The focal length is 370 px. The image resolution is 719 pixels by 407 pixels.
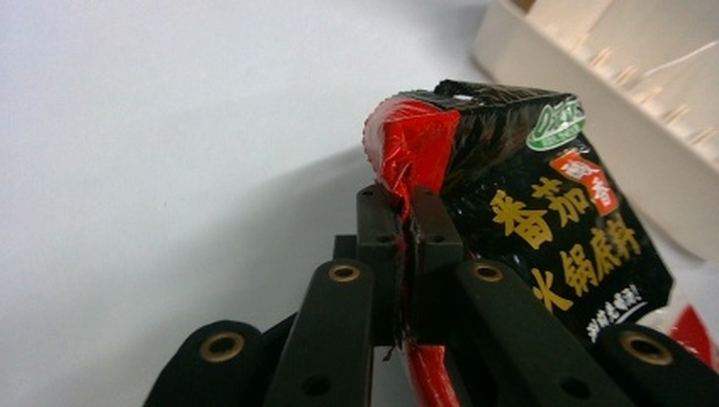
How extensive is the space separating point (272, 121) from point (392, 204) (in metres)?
0.130

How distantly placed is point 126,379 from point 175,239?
0.053 metres

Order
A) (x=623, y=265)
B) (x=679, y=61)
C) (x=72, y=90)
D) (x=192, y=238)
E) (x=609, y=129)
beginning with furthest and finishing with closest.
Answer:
(x=679, y=61) > (x=609, y=129) > (x=72, y=90) > (x=192, y=238) > (x=623, y=265)

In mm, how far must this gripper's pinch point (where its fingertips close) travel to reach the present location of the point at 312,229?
65

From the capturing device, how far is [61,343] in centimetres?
12.3

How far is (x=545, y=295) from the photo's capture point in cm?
10.1

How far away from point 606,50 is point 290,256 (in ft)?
1.024

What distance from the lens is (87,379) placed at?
0.120m

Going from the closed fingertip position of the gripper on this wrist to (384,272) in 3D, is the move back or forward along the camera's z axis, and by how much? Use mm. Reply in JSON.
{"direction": "back", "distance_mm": 35}

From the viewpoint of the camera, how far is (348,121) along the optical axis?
21.7cm

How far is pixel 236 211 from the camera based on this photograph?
0.166 metres

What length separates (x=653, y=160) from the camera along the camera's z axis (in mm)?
204

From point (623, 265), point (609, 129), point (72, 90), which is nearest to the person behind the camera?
point (623, 265)

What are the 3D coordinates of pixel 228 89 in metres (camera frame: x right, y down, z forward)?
(-0.074, -0.065, 0.208)

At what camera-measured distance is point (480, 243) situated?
0.105 meters

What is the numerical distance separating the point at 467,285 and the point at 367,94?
0.614ft

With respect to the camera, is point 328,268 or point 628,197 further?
point 628,197

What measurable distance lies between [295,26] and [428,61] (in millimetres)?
98

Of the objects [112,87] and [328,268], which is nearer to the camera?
[328,268]

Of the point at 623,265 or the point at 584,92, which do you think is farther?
the point at 584,92

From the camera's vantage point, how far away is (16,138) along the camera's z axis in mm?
160

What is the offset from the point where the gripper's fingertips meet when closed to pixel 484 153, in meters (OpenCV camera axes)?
(0.031, -0.024, 0.006)

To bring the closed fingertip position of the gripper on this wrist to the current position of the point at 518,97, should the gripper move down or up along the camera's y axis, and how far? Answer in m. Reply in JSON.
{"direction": "up", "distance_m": 0.045}

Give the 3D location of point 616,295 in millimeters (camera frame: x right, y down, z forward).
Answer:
(82, 29, 116)

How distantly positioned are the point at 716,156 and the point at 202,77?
367 mm

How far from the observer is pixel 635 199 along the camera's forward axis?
0.224 m

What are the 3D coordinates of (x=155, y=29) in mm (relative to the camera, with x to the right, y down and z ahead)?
(-124, -105, 221)
